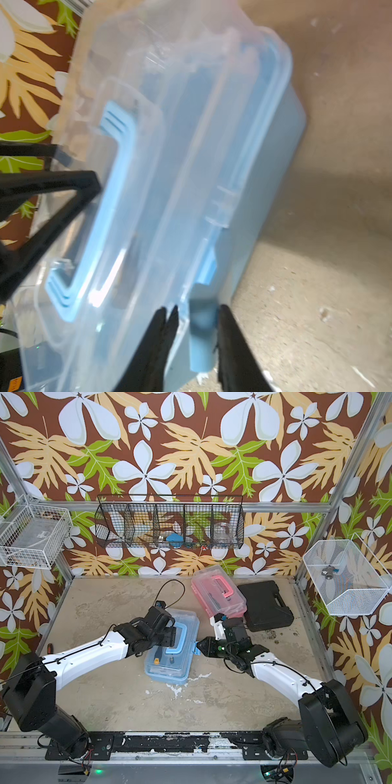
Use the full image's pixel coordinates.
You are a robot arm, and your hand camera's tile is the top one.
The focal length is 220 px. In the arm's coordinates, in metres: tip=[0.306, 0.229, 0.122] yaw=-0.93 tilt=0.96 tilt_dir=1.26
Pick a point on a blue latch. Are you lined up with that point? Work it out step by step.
Blue latch: pixel (203, 336)
Going straight down, the gripper lands at: (189, 321)
Offset right in the picture ≈ 0.006 m
Offset up in the picture ≈ -0.005 m
Picture right, in the arm's axes = (cos(yaw), sin(yaw)) = (cos(-0.93), sin(-0.93)) = (0.598, -0.802)
Picture up, in the arm's axes = (-sin(yaw), cos(yaw)) = (0.802, 0.598)
Move = offset right × picture right + offset up × picture up = 0.006 × (0.598, -0.802) + (-0.005) × (0.802, 0.598) = (0.000, -0.008) m
Target = tip + move = (0.306, 0.229) + (0.000, -0.008) = (0.306, 0.221) m
Distance to move = √(0.000² + (-0.008)²) = 0.008 m
Lined up (within 0.02 m)? 0.008 < 0.02, so yes
